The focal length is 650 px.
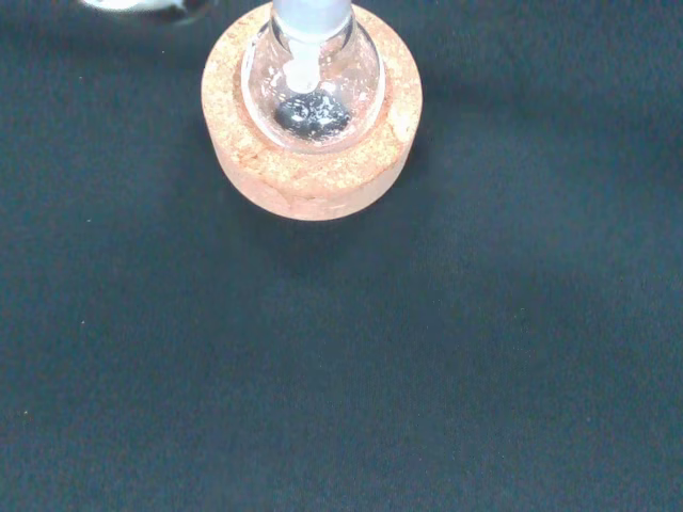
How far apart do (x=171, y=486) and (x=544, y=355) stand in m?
0.139

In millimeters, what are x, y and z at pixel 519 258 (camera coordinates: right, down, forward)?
(67, 1, 252)

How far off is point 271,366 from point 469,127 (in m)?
0.124

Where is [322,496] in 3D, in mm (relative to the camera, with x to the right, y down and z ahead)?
(-7, 81, 222)

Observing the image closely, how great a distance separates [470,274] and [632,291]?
0.062m

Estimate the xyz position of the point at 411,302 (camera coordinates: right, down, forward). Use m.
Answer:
(0.025, 0.017, 0.244)

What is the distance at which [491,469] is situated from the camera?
8.99 inches

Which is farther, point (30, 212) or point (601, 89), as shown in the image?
point (601, 89)

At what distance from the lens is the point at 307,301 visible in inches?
9.48

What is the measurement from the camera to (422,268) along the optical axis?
248mm

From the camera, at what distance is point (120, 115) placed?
256mm

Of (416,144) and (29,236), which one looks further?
(416,144)

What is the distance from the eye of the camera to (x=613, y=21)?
28.6cm

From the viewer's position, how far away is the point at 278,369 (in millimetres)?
233

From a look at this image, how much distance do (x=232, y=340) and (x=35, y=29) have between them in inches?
5.92

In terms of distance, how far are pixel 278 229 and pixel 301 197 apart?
24 millimetres

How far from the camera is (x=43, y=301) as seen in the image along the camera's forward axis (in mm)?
234

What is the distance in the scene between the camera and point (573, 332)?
9.64 inches

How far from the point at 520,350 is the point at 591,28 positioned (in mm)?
146

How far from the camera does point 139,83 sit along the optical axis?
0.854 ft
